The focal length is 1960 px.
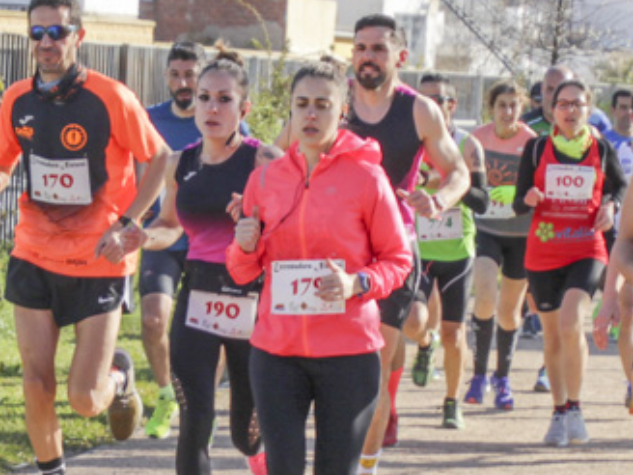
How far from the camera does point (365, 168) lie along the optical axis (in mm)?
7032

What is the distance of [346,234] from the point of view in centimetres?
696

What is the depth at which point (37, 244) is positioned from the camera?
26.8 ft

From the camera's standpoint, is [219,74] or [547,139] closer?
[219,74]

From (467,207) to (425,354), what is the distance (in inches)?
179

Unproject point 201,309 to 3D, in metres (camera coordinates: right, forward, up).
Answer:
(-0.45, 7.65, -0.28)

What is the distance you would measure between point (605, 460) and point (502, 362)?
202 centimetres

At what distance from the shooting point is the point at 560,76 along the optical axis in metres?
12.5

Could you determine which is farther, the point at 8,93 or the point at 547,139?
the point at 547,139

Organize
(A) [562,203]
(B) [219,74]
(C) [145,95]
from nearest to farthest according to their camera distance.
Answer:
(B) [219,74] → (A) [562,203] → (C) [145,95]

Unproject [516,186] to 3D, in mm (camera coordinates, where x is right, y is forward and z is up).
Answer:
(1249, 12568, 320)

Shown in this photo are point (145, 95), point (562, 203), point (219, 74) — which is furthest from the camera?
point (145, 95)

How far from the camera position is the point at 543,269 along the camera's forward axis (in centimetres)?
1166

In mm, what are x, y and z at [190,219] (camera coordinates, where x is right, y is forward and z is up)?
(-521, 8074, 76)

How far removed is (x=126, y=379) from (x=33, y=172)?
1.39 m

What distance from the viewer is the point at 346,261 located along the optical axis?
6.94 meters

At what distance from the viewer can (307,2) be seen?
5902cm

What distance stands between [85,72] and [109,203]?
24.6 inches

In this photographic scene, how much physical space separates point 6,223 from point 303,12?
40.7 meters

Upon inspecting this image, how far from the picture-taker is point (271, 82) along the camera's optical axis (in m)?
23.9

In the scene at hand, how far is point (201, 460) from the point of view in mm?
7592

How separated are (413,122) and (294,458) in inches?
92.2

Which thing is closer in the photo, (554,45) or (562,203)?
(562,203)
